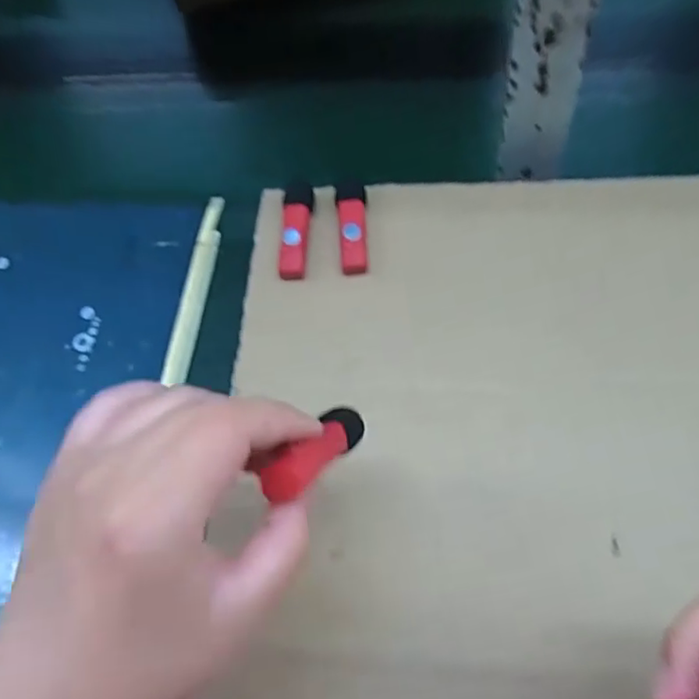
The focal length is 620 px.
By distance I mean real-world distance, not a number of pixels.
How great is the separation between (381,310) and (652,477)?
6.43 inches

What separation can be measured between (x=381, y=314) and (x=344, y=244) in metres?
0.05

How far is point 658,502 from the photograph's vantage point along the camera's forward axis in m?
0.29

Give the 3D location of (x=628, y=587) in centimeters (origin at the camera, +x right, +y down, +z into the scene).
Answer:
(12.7, 10.8, 28.2)

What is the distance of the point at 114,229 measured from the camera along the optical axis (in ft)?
1.71

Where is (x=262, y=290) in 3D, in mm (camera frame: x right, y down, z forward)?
(-52, -35, 367)

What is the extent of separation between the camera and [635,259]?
1.122 feet

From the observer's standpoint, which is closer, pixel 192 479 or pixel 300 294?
pixel 192 479

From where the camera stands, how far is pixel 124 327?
47.4 cm

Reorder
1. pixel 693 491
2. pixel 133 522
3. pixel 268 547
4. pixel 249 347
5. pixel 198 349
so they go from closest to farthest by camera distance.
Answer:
pixel 133 522, pixel 268 547, pixel 693 491, pixel 249 347, pixel 198 349

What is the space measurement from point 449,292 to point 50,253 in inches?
13.85

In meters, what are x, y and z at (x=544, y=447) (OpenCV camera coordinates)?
(0.100, 0.050, 0.317)

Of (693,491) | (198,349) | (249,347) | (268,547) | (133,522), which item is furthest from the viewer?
(198,349)

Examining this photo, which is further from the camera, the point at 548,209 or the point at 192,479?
the point at 548,209

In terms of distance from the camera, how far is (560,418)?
317 millimetres

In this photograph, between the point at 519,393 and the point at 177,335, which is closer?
the point at 519,393

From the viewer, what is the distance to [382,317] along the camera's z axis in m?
0.36

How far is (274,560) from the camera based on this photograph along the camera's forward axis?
20.8 centimetres

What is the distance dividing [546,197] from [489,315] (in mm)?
83

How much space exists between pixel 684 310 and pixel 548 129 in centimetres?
13.7

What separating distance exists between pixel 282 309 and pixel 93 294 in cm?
20.8

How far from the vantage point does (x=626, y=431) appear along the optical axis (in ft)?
1.01

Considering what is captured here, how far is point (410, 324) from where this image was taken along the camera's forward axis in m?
0.35
